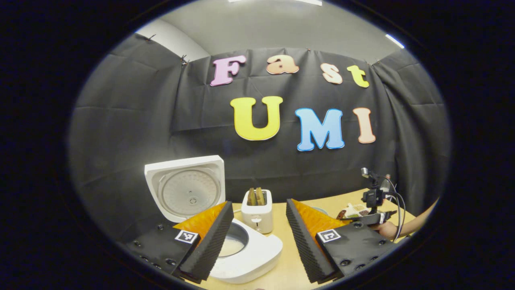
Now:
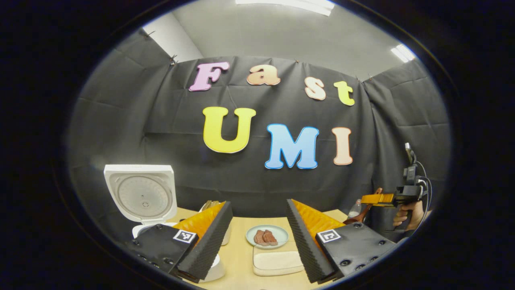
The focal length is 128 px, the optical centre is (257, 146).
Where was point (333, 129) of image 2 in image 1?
[354, 110]
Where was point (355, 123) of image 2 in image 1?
[373, 103]
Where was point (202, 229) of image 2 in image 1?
on the gripper
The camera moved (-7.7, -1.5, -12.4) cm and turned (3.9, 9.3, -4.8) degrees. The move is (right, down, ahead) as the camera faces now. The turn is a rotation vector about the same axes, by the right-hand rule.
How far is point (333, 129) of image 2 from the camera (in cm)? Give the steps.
Same point in image 1: (354, 110)
Lens distortion: too large to triangulate
Depth ≈ 79.3 cm
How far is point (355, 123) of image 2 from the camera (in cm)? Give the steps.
Same point in image 1: (373, 103)
Lens distortion: too large to triangulate
Depth ≈ 80.9 cm
